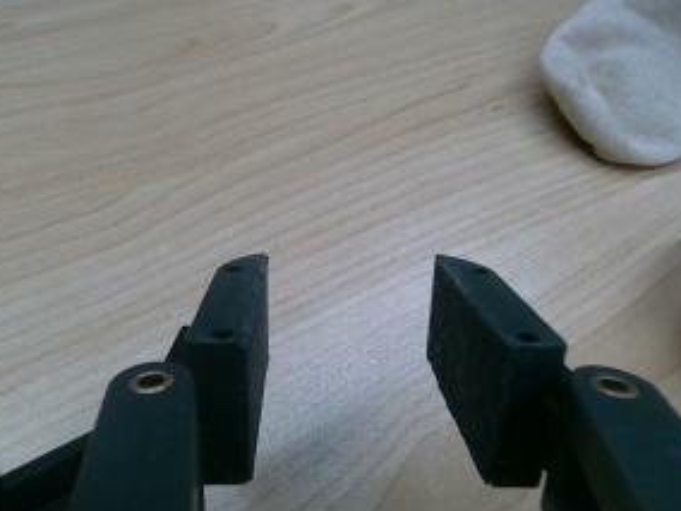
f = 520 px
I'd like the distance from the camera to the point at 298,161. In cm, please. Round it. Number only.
19
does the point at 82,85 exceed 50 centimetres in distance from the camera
No.
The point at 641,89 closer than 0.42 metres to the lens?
Yes.
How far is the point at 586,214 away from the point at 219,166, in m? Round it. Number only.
0.13
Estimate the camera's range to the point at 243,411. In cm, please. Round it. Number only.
7
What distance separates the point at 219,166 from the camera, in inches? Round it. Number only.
7
